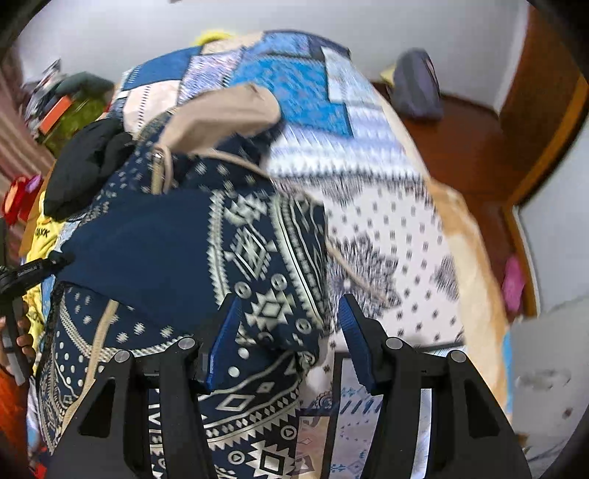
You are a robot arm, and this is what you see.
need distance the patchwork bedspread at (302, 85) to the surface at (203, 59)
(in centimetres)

approx. 36.7cm

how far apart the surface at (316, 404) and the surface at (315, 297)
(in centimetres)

approx. 9.2cm

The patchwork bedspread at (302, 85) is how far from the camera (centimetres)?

approx. 38.6cm

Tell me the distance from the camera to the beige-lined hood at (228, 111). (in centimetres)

approx. 27.6cm

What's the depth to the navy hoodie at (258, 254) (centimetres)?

approx. 19.6cm

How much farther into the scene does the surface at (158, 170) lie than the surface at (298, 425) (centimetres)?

approx. 11.0cm

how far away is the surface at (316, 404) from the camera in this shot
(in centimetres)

approx. 15.1cm

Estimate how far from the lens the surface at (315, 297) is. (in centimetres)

approx. 18.1cm

